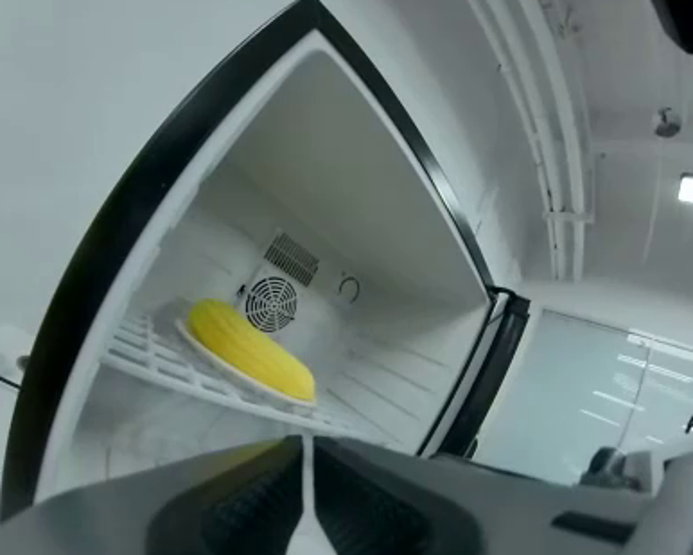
**The spot at pixel column 255, row 433 is how far from the camera?**
Estimated at 15 inches.

**Is the spot at pixel column 492, row 105 nearer the camera than the spot at pixel column 476, row 419 is?**
No.

**Estimate depth: the spot at pixel column 483, row 110.**
Its depth is about 66 inches.

**Of the spot at pixel column 333, row 342 and the spot at pixel column 114, row 214, which has the smaller depth?**
The spot at pixel column 114, row 214 is closer.

**Tell me the distance between the spot at pixel column 333, row 342 and the spot at pixel column 492, row 105.**
It's about 87 inches.

**In this picture, how far from the camera is the spot at pixel column 368, row 139?**
That's 8 inches.

**Measure how far the spot at pixel column 368, row 139 and the spot at pixel column 483, row 110 are from each other.**
Around 81 inches.

